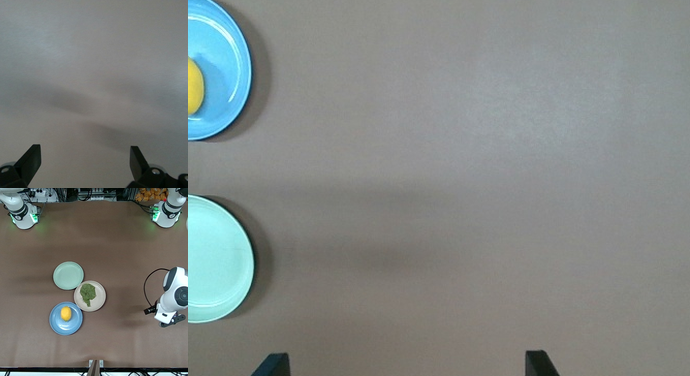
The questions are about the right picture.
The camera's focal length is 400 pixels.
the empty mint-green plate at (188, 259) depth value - 60 centimeters
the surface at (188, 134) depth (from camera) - 57 centimeters
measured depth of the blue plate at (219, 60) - 57 centimeters
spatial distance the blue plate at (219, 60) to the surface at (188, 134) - 11 centimeters
